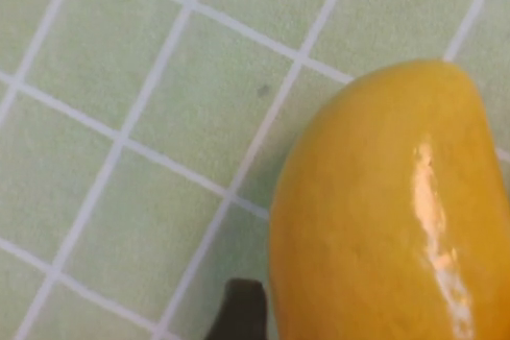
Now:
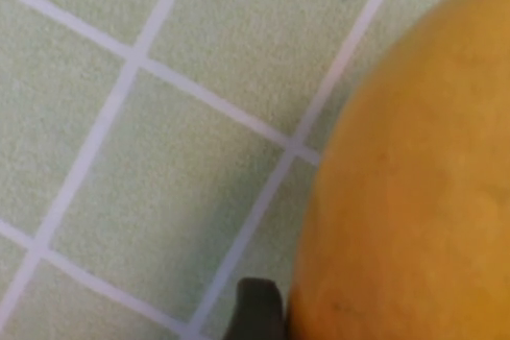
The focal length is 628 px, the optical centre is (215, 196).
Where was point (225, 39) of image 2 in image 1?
[181, 124]
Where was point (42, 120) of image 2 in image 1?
[57, 183]
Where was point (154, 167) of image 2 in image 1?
[134, 213]
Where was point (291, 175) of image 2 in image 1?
[228, 216]
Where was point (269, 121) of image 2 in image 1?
[212, 179]
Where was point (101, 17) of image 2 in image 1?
[98, 112]
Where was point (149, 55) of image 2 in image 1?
[130, 137]
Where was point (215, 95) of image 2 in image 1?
[175, 162]
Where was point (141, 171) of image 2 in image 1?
[125, 216]
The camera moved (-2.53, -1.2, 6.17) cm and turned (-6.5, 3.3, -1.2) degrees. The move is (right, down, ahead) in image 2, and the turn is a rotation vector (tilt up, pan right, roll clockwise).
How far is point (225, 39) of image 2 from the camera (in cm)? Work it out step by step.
Same point in image 1: (181, 124)
Lens distortion: small
Corrected for the turn = (181, 124) rotated by (6.5, -3.3, 1.2) degrees = (146, 49)
Shift in x = 146 - 225 = -79 px
Pixels from centre = 146 - 215 = -69 px
Depth = (focal length * move right - pixels from centre * move ahead) / shift = (628 * (-2.53) - (-69) * 6.17) / (-79) = (-1588.84 - (-425.73)) / (-79) = -1163.11 / (-79) = 14.7 cm
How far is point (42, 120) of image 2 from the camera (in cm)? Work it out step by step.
Same point in image 1: (57, 183)
Lens distortion: small
Corrected for the turn = (57, 183) rotated by (6.5, -3.3, 1.2) degrees = (17, 107)
Shift in x = 17 - 42 = -25 px
Pixels from centre = 17 - 215 = -198 px
Depth = (focal length * move right - pixels from centre * move ahead) / shift = (628 * (-2.53) - (-198) * 6.17) / (-25) = (-1588.84 - (-1221.66)) / (-25) = -367.18 / (-25) = 14.7 cm
